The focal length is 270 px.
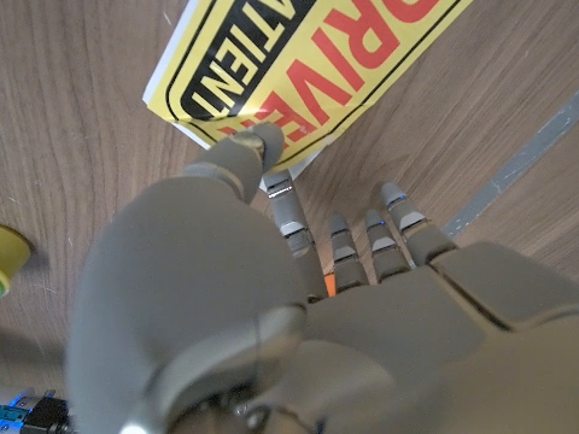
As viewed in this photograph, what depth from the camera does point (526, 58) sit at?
146mm

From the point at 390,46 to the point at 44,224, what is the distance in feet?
0.945

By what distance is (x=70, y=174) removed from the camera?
210 millimetres

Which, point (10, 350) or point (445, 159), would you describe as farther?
point (10, 350)

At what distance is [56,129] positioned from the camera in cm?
19.0

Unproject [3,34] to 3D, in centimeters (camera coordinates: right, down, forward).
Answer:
(-14.8, -8.7, 15.9)

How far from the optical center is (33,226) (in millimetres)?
243

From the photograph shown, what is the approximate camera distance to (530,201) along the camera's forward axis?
205 mm

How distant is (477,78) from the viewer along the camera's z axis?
0.155 m

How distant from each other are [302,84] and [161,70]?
8.1 centimetres

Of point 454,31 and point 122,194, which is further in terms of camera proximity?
point 122,194

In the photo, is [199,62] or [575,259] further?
[575,259]

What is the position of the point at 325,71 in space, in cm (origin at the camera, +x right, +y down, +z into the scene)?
(2.2, -7.8, 15.8)

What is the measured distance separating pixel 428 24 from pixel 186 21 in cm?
12.9

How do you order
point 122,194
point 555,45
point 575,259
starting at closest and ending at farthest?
point 555,45
point 122,194
point 575,259

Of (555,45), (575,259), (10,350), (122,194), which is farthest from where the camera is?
(10,350)

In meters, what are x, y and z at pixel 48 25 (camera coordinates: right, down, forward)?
(-0.123, -0.091, 0.155)

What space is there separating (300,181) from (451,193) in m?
0.121

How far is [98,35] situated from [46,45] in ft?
0.097

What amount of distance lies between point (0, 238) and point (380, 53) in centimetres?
30.9

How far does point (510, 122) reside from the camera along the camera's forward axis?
168 mm

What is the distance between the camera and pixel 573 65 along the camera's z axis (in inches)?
5.77

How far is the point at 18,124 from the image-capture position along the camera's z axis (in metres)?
0.190
